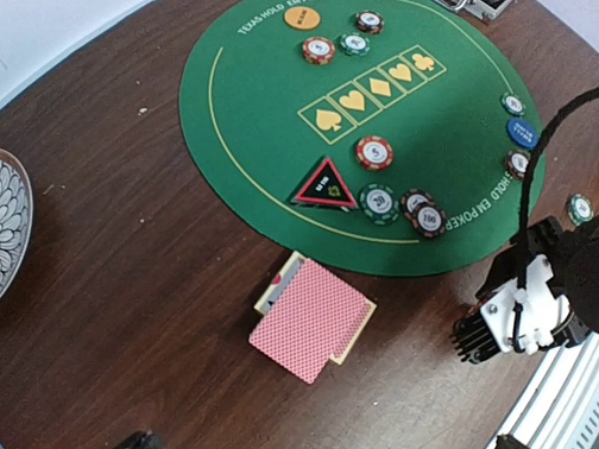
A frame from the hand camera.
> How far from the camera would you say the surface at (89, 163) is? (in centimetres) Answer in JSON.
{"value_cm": 40.5}
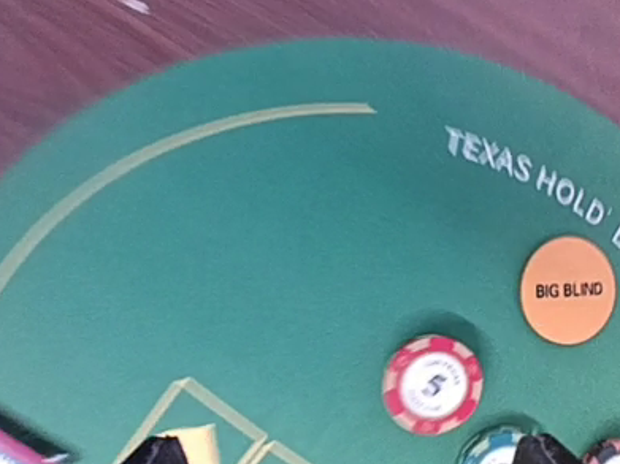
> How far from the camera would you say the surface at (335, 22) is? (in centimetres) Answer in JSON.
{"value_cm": 24.8}
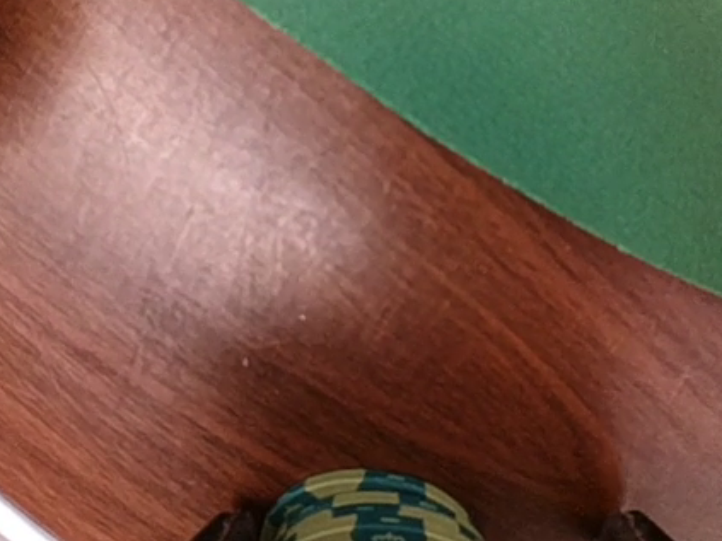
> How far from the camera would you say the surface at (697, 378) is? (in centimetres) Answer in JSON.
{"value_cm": 8.2}
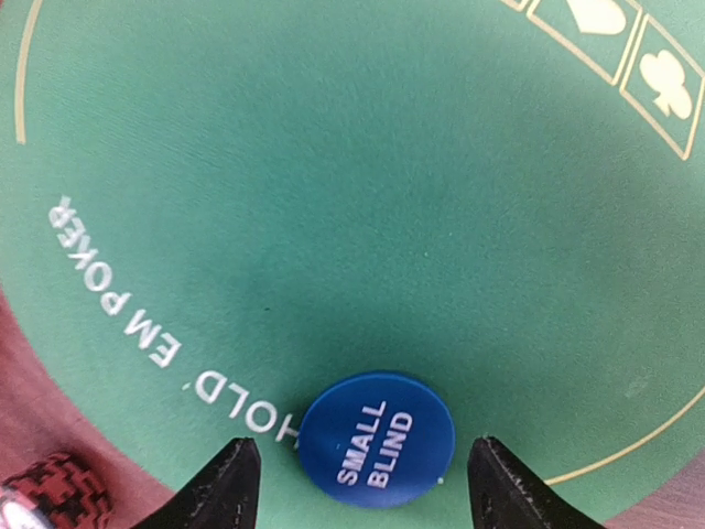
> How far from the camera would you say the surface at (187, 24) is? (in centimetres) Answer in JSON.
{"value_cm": 10.3}
